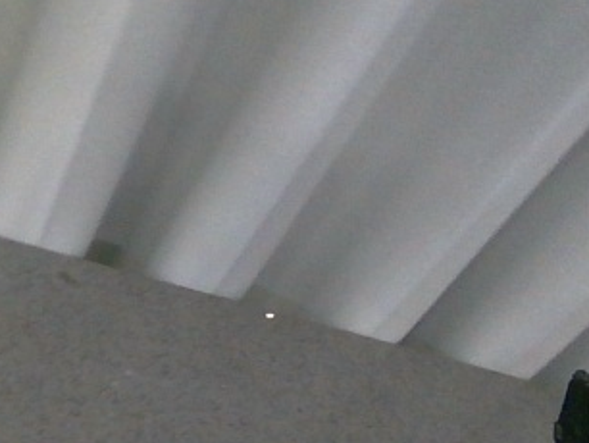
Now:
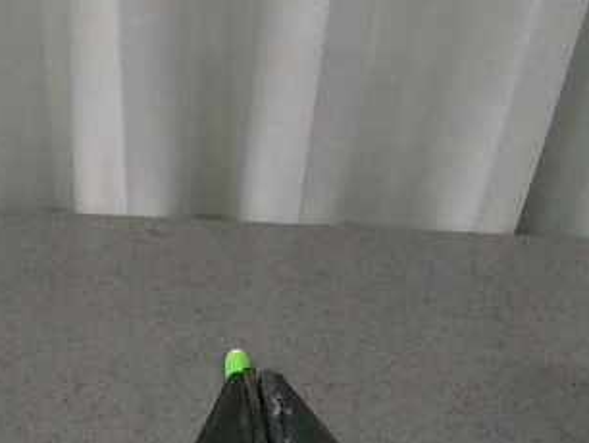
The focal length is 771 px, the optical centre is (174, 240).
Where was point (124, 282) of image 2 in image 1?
[32, 344]
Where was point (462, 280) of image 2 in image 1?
[361, 397]
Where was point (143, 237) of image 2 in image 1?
[52, 281]
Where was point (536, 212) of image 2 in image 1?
[419, 322]
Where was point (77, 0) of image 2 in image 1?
[63, 11]
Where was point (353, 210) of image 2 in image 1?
[261, 285]
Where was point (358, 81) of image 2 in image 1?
[322, 176]
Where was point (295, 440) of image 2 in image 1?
on the gripper
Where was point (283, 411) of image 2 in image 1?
on the gripper
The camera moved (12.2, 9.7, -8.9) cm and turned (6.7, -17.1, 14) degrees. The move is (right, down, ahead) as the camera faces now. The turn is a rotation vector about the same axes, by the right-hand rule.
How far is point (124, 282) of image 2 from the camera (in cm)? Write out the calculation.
In image 1: (32, 344)
Lens distortion: small
With the camera's turn undone = (32, 344) rotated by (-6.7, 17.1, -14) degrees = (303, 440)
Parallax in x = 303 - 124 = 179 px
Pixels from centre = 303 - 174 = 129 px
Depth = (focal length * move right - pixels from centre * move ahead) / parallax = (771 * 12.2 - 129 * (-8.9)) / 179 = (9406.2 - (-1148.1)) / 179 = 10554.3 / 179 = 59.0 cm
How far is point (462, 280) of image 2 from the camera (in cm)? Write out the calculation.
In image 1: (361, 397)
Lens distortion: small
With the camera's turn undone = (361, 397) rotated by (-6.7, 17.1, -14) degrees = (694, 432)
Parallax in x = 694 - 462 = 232 px
Pixels from centre = 694 - 174 = 520 px
Depth = (focal length * move right - pixels from centre * move ahead) / parallax = (771 * 12.2 - 520 * (-8.9)) / 232 = (9406.2 - (-4628)) / 232 = 14034.2 / 232 = 60.5 cm
